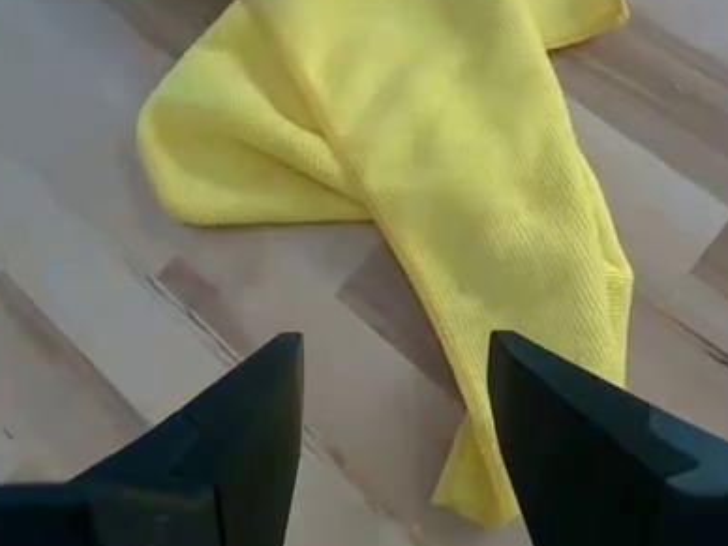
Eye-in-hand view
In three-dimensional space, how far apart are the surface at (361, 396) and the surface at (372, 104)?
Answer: 11.7 centimeters
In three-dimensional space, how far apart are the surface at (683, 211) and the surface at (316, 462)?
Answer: 18.1 centimeters
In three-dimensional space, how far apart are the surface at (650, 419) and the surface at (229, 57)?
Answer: 22.7 centimeters
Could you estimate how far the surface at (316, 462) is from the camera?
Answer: 23.8 centimeters
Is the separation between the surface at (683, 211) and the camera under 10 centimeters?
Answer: Nope
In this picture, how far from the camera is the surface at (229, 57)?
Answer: 25.1 centimeters
